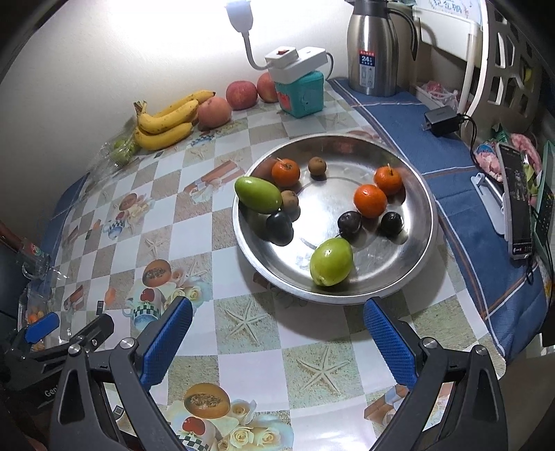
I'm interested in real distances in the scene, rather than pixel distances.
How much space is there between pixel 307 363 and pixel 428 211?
0.20 m

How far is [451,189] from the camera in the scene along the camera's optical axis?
230mm

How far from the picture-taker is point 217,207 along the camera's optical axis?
28.7 centimetres

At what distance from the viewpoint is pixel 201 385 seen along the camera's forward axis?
17.1cm

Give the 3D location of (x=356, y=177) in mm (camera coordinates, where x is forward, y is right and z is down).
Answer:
(268, 108, -84)

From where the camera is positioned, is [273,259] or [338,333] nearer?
[338,333]

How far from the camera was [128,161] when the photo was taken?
0.43 m

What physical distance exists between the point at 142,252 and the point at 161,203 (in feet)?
0.30

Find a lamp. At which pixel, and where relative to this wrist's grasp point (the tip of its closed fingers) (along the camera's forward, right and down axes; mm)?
(302, 92), offset (185, 45, -298)

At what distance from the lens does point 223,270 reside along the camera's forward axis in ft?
0.78

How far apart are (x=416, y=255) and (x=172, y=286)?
11.05 inches

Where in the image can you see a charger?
(442, 120)

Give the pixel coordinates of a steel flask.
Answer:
(373, 49)

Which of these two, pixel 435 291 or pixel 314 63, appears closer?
pixel 435 291

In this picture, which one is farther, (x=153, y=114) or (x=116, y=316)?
(x=153, y=114)

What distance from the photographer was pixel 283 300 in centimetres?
20.9

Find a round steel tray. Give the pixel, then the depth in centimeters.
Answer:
[421,250], 17.6 centimeters

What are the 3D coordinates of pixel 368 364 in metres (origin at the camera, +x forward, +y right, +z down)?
(0.158, 0.084, 0.116)

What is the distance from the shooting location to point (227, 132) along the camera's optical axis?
378 millimetres

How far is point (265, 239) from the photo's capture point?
243mm

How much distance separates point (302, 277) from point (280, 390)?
0.12 m
